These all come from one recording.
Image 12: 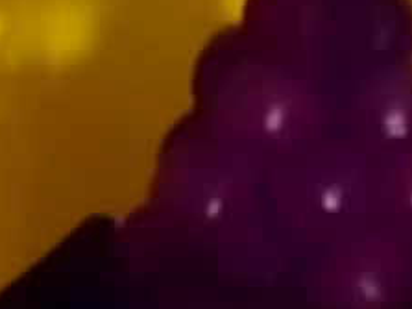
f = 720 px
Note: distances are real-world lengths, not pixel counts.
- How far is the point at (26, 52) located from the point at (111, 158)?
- Approximately 4.4 cm
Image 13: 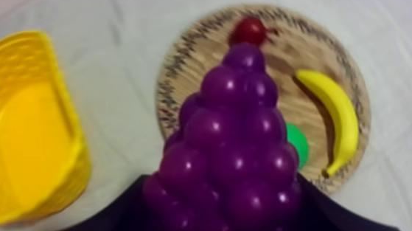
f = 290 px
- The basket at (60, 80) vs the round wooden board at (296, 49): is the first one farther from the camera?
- No
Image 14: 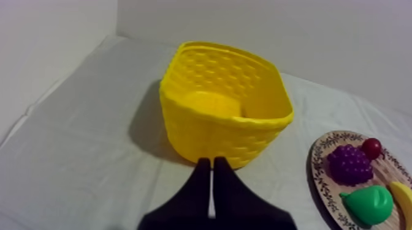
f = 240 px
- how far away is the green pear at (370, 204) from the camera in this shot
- Approximately 29.0 cm
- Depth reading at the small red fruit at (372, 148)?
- Approximately 42.4 cm
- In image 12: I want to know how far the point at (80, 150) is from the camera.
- Approximately 23.4 cm
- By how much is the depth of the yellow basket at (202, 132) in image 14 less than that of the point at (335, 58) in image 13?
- 13.7 cm
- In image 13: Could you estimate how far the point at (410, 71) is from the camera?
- Approximately 45.2 cm
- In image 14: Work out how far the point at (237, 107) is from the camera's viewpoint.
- Approximately 50.2 cm
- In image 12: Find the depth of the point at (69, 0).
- Approximately 23.1 cm
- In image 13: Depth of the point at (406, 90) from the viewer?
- Approximately 43.6 cm
